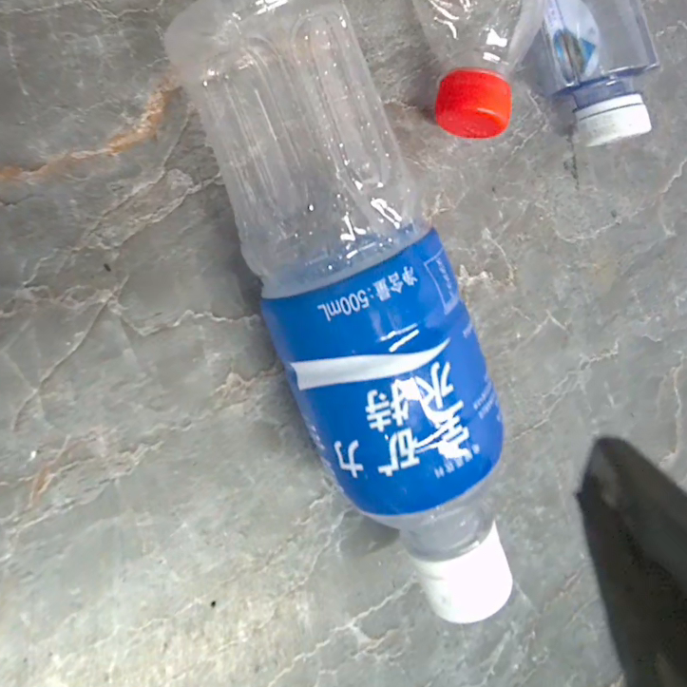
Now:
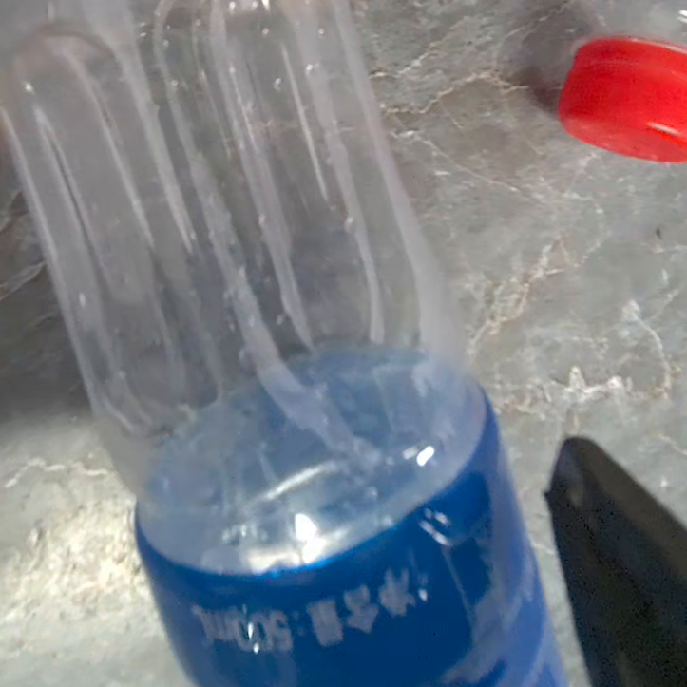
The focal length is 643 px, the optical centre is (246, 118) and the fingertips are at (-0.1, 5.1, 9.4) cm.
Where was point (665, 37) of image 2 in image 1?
[480, 67]
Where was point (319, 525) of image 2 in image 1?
[373, 253]
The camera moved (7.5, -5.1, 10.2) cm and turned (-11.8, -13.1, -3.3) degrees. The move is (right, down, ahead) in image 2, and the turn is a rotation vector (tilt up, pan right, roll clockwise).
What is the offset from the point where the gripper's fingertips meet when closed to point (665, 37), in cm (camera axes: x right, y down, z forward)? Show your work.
Same point in image 1: (480, 67)
Lens distortion: small
Without the rotation = (480, 67) rotated by (11.8, 13.1, 3.3) degrees = (687, -65)
Parallax in y = -65 − 37 = -102 px
Pixels from centre = -65 − 118 = -183 px
Depth = (focal length × move down − pixels from centre × move ahead) / parallax = (643 × (-5.1) − (-183) × 10.2) / (-102) = (-3279.3 − (-1866.6)) / (-102) = -1412.7 / (-102) = 13.8 cm
Right of the camera = (x − centre x) × depth / focal length = (665 − 246) × 13.8 / 643 = 9.0 cm
Down from the camera = (y − centre y) × depth / focal length = (37 − 118) × 13.8 / 643 = -1.7 cm
From the fingertips = (right, down, depth) − fingertips = (9.0, -1.7, 13.8) − (-0.1, 5.1, 9.4) = (9.1, -6.8, 4.4) cm
Between the fingers? no
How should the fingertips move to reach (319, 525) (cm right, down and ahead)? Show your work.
Same point in image 1: (373, 253)
Lens distortion: small
Without the rotation = (373, 253) rotated by (11.8, 13.1, 3.3) degrees = (526, 135)
Parallax in y = 135 − 525 = -390 px
Pixels from centre = 135 − 118 = 17 px
Depth = (focal length × move down − pixels from centre × move ahead) / parallax = (643 × (-5.1) − 17 × 10.2) / (-390) = (-3279.3 − 173.4) / (-390) = -3452.7 / (-390) = 8.9 cm
Right of the camera ≈ 1.0 cm
Down from the camera ≈ 5.3 cm
From the fingertips = (right, down, depth) − fingertips = (1.0, 5.3, 8.9) − (-0.1, 5.1, 9.4) = (1.1, 0.2, -0.5) cm
Between the fingers? yes
